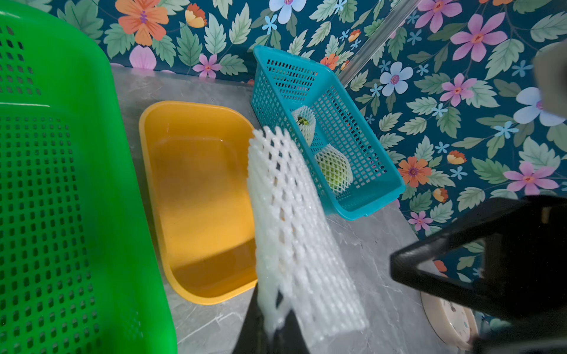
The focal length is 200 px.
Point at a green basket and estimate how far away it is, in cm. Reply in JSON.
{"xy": [83, 300], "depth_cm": 18.8}
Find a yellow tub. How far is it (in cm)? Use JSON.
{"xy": [195, 137], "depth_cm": 33.4}
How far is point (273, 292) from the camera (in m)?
0.073
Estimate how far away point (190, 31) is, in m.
0.359
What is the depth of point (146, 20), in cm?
31.7
